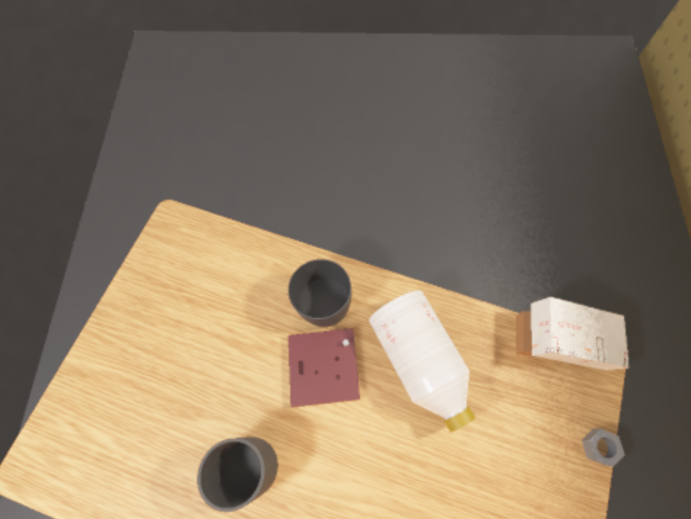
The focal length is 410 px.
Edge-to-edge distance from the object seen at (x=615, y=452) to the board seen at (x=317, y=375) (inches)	9.6 inches
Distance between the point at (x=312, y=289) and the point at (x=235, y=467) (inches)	8.2 inches
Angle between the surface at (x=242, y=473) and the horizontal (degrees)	0 degrees
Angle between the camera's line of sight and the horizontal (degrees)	67 degrees
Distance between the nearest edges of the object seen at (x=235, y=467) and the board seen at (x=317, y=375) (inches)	1.7 inches
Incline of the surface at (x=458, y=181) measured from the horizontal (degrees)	0 degrees
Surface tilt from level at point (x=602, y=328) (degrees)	20 degrees
